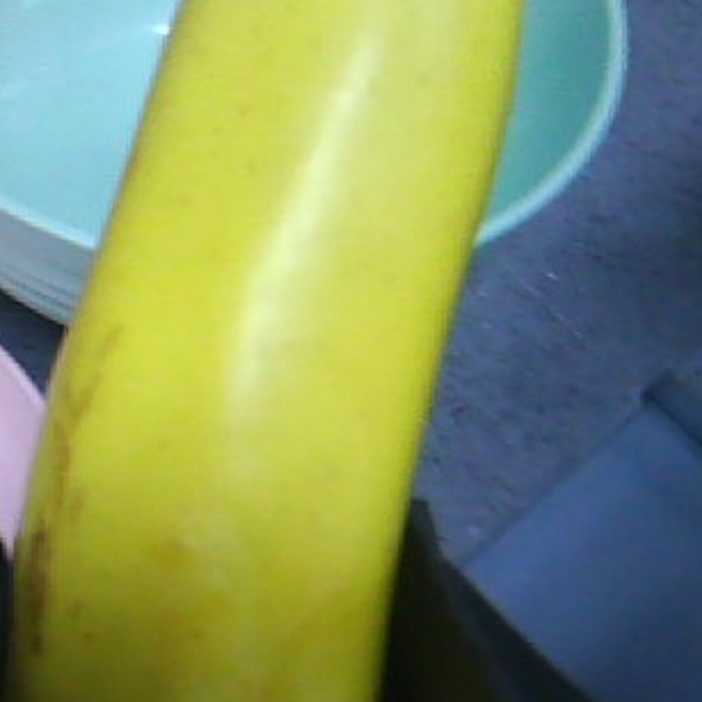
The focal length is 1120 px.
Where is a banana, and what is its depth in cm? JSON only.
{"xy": [250, 364], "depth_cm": 10.5}
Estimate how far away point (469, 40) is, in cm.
11.5
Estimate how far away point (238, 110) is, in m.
0.111
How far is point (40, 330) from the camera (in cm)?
32.2
